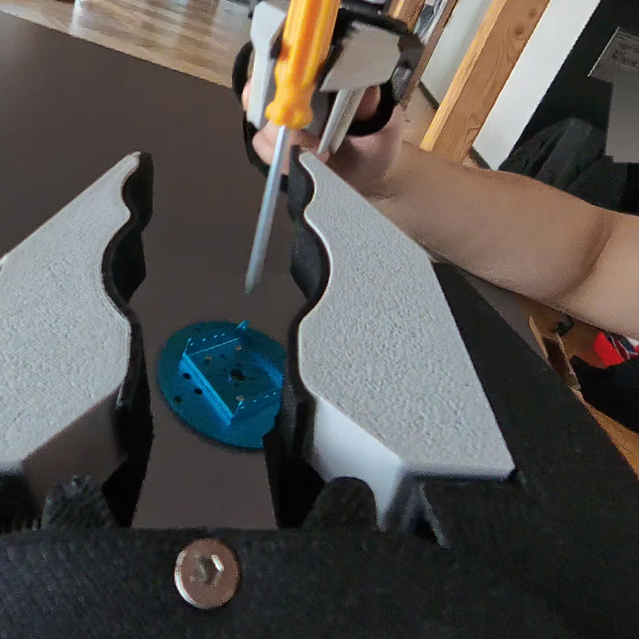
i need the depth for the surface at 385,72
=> ~22.8 centimeters
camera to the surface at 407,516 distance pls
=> ~7.3 centimeters
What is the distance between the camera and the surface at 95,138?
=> ~41.8 centimeters
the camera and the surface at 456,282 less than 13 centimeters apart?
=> yes
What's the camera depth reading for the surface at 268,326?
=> ~32.3 centimeters
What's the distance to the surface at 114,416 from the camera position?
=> ~7.1 centimeters
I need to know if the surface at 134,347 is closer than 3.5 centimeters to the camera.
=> no
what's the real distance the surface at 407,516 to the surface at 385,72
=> ~20.6 centimeters
